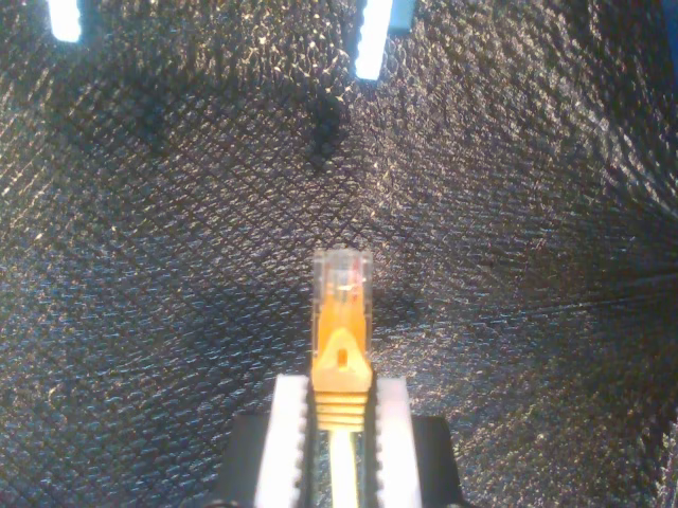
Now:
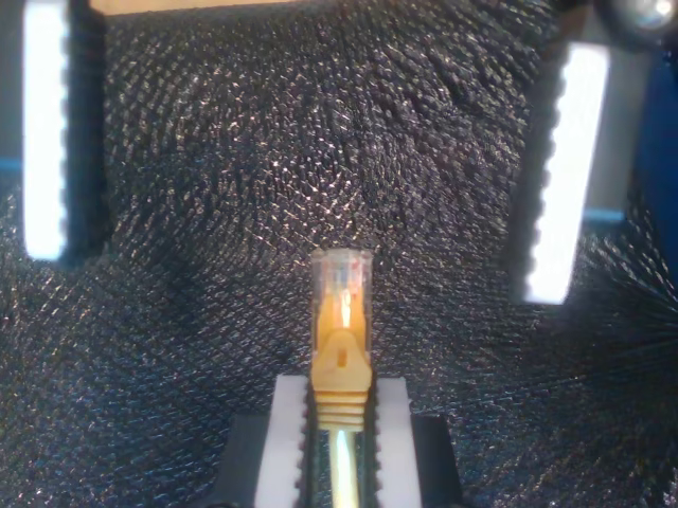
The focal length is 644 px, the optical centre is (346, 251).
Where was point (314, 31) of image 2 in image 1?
out of view
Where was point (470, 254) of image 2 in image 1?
[476, 161]
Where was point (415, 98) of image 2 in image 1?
out of view
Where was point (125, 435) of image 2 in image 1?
[78, 331]
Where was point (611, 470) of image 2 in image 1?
[609, 406]
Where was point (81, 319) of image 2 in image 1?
[34, 201]
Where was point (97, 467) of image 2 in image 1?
[46, 363]
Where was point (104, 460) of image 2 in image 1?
[54, 357]
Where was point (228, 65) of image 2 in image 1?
out of view
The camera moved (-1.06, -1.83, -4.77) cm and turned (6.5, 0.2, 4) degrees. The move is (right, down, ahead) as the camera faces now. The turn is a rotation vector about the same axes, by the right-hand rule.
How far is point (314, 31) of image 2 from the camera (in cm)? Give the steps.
Same point in image 1: out of view, so can't triangulate
Depth ~ 51.7 cm
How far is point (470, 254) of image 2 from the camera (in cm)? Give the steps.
Same point in image 1: (476, 161)
Lens distortion: small
Without the rotation = (476, 161) rotated by (-6.5, -0.2, -4) degrees = (468, 226)
Parallax in y = 226 - 254 = -28 px
Pixels from centre = 226 - 251 = -25 px
Depth = (focal length * move down - pixels from centre * move ahead) / parallax = (644 * (-1.83) - (-25) * (-4.77)) / (-28) = (-1178.52 - 119.25) / (-28) = -1297.77 / (-28) = 46.3 cm
